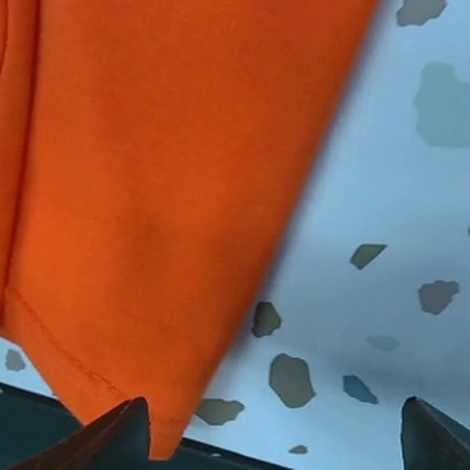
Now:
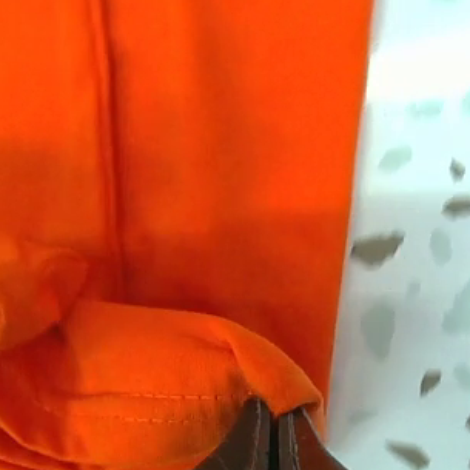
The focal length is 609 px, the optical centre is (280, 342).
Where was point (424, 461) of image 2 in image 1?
out of view
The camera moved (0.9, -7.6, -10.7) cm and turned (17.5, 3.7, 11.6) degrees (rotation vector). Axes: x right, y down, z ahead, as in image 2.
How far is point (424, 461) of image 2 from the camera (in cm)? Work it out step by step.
Same point in image 1: out of view, so can't triangulate
Estimated depth ≈ 23.6 cm
